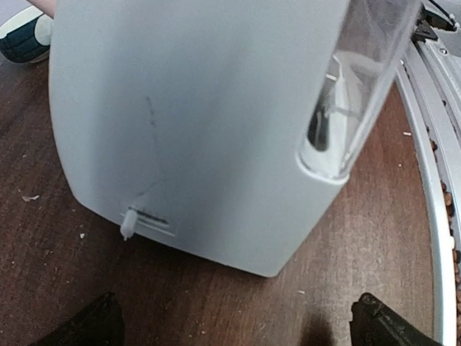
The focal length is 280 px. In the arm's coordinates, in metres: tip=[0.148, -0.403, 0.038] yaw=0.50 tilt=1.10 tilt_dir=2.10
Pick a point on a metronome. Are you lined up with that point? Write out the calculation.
Metronome: at (203, 103)
Where the gripper would land if lowered straight down: (240, 322)
Gap right in the image: about -0.003 m
Gap up in the image: about 0.029 m
Image right, in the arm's axes = (cos(yaw), sin(yaw)) = (cos(0.50), sin(0.50)) = (0.878, 0.479)
Image up, in the arm's axes = (-sin(yaw), cos(yaw)) = (-0.479, 0.878)
Move = gap right * image right + gap up * image up = -0.003 * (0.878, 0.479) + 0.029 * (-0.479, 0.878) = (-0.017, 0.024) m
Target = tip + move = (0.148, -0.403) + (-0.017, 0.024) = (0.131, -0.379) m
Distance to move = sqrt((-0.017)^2 + 0.024^2) = 0.029 m
Lined up (within 0.02 m)? 0.029 >= 0.02, so no
